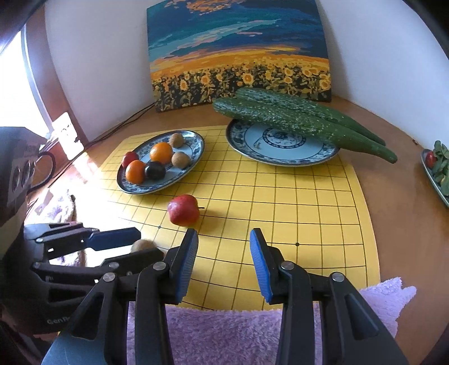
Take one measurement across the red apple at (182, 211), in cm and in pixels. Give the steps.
Physical span ≈ 3.0 cm
Endpoints: (168, 215), (198, 207)
Span in the image = √((198 − 168)² + (215 − 207)²) = 31 px
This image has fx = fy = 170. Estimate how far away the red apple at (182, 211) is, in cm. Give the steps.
Depth = focal length × physical span ÷ span in the image = 170 × 3.0 ÷ 31 = 16.5 cm
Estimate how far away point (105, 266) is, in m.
0.088
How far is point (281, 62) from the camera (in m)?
0.323
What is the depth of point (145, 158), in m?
0.272
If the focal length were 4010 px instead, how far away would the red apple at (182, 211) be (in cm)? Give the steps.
Depth = focal length × physical span ÷ span in the image = 4010 × 3.0 ÷ 31 = 388.1 cm
